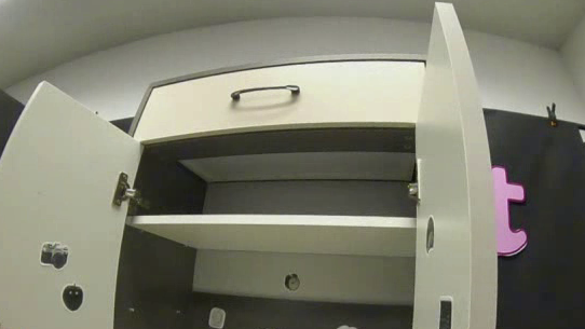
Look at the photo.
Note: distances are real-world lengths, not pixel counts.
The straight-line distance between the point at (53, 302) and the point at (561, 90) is 84.5 inches.
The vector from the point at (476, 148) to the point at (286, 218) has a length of 11.2 inches.
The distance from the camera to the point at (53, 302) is 12.7 inches.
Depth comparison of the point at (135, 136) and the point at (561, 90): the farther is the point at (561, 90).
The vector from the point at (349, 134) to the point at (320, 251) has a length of 9.3 inches.
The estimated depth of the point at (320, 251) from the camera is 21.7 inches.
